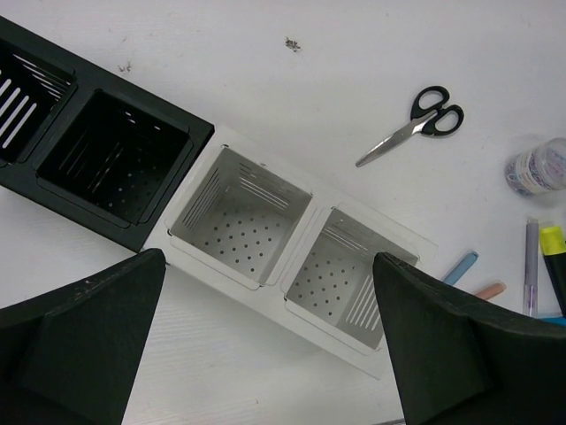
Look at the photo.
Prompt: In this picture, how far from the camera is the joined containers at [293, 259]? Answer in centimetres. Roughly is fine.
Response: 24 centimetres

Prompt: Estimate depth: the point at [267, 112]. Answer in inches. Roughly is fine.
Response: 16 inches

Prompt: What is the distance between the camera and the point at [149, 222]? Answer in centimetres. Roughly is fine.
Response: 23 centimetres

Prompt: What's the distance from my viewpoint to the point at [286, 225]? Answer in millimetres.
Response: 351 millimetres

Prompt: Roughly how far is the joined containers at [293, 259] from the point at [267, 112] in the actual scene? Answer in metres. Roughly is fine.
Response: 0.22 metres

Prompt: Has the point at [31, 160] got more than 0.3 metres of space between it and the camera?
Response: no

